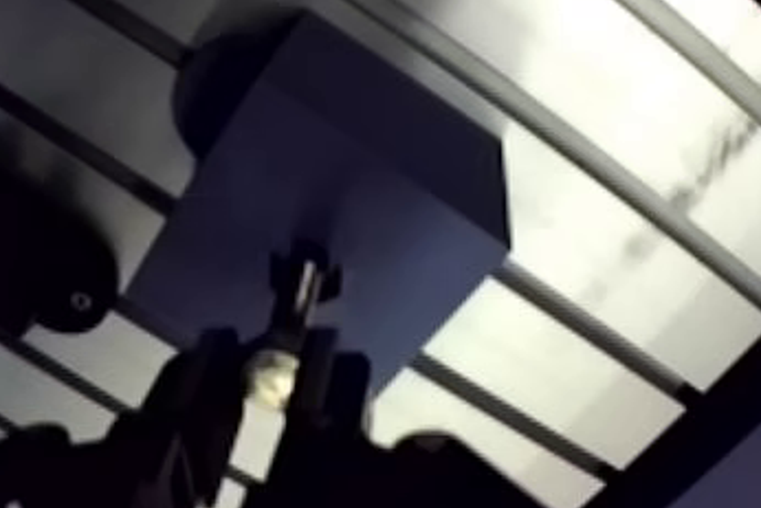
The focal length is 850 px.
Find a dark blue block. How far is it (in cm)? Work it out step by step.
Position in the image: (350, 168)
Opposite edges: (198, 168), (510, 247)
Size in pixels = √((510 - 198)² + (247 - 168)²) = 322 px
Physical size ≈ 7.8 cm
Distance = focal length · physical size / size in pixels = 850 · 7.8 / 322 = 20.6 cm
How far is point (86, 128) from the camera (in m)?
0.269
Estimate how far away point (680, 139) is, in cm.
26.0
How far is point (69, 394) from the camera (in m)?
0.334
